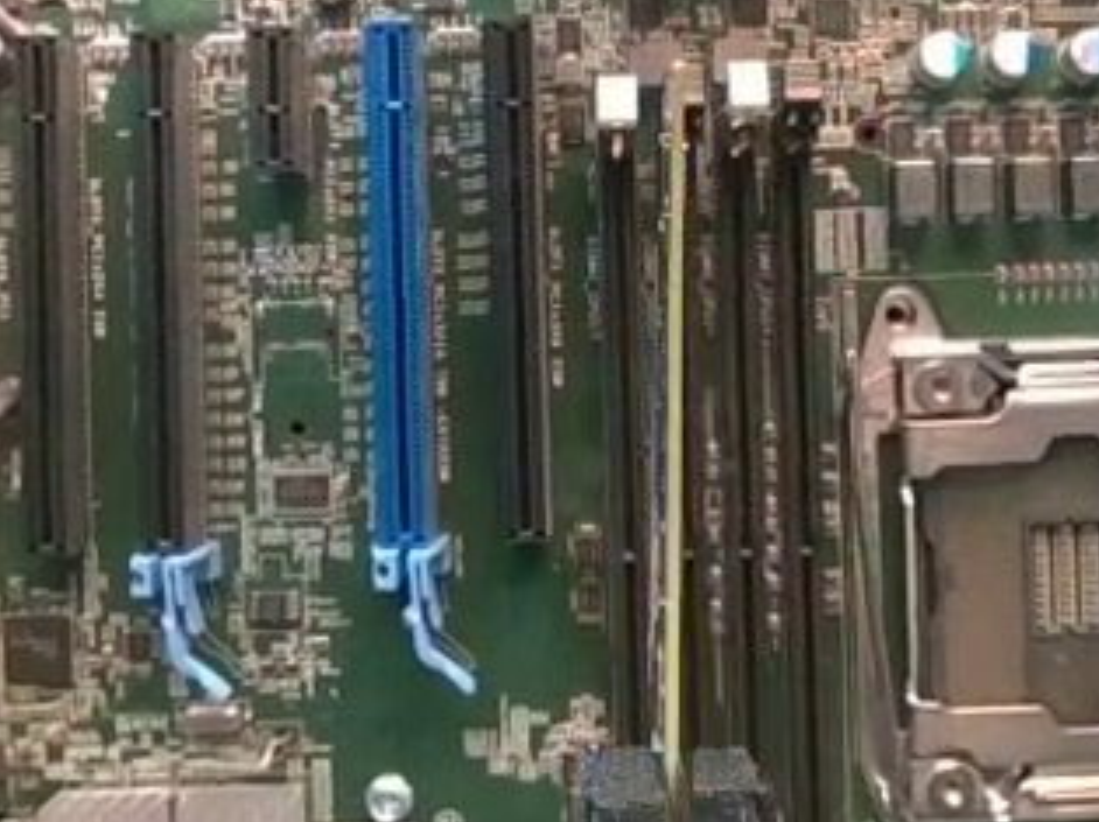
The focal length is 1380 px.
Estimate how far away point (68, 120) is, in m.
0.239
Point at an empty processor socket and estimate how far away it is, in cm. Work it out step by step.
Location: (1072, 575)
Endpoints: (1056, 337), (1078, 819)
Span in pixels = √((1078 − 1056)² + (819 − 337)²) = 483 px
Physical span ≈ 8.4 cm
Depth = focal length × physical span / span in pixels = 1380 × 8.4 / 483 = 24.0 cm
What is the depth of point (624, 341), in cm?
24.4
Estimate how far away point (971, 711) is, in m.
0.239
